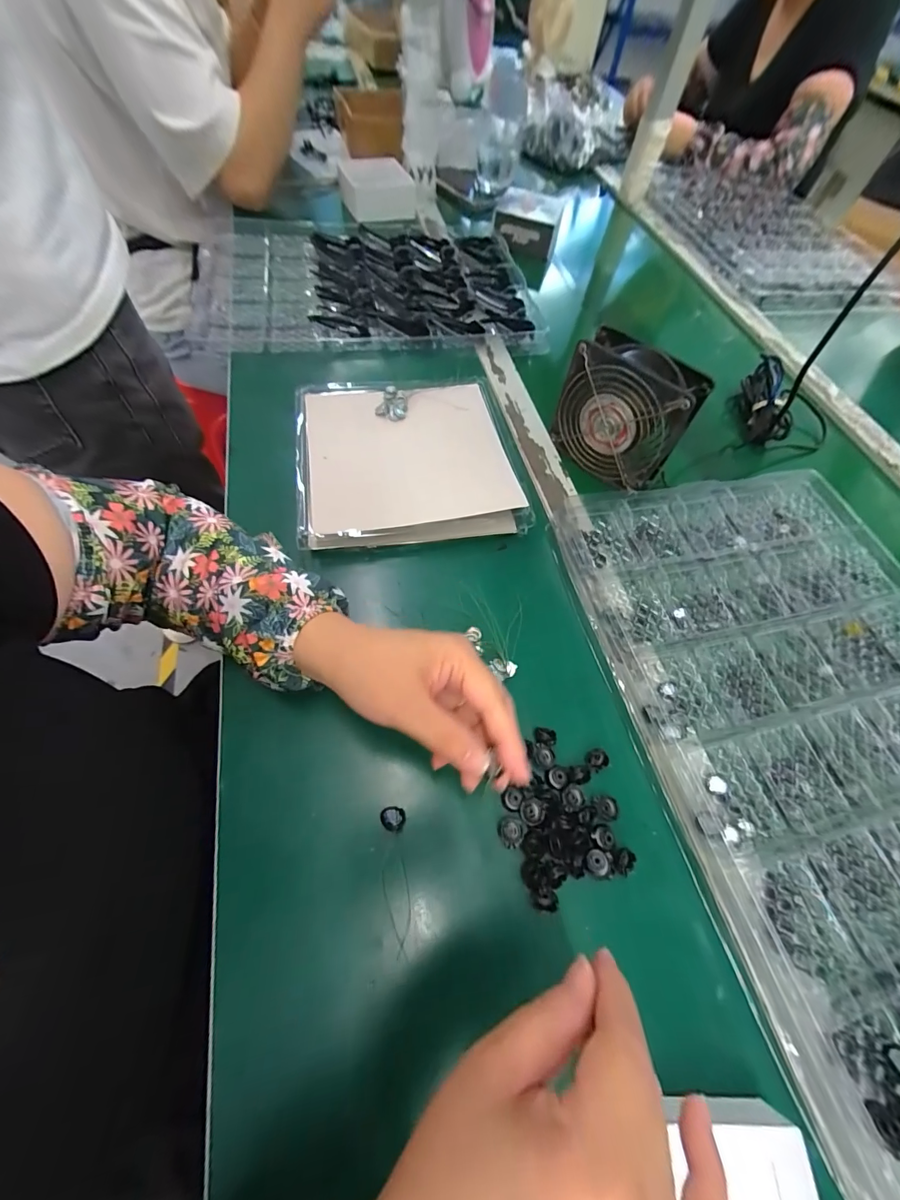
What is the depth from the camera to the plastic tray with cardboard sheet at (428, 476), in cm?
40.4
